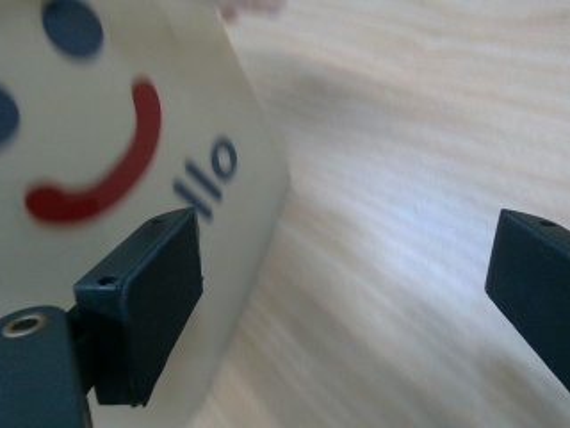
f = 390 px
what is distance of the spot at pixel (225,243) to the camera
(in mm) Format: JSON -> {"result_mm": 144}
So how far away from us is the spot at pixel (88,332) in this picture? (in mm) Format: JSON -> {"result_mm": 66}
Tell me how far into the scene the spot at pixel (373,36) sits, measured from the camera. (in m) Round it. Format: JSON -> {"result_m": 0.23}
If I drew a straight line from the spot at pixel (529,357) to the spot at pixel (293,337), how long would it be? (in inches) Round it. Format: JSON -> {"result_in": 3}
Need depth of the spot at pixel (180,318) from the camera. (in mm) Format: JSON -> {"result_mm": 85}
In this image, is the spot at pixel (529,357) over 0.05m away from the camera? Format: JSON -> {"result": true}
